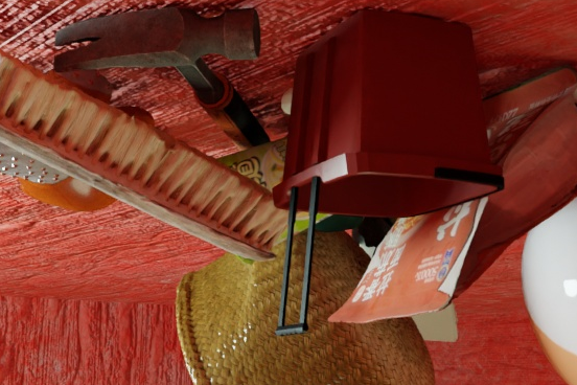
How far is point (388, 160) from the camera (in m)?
0.577
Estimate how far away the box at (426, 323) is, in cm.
127.1
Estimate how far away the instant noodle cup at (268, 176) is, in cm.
80.8
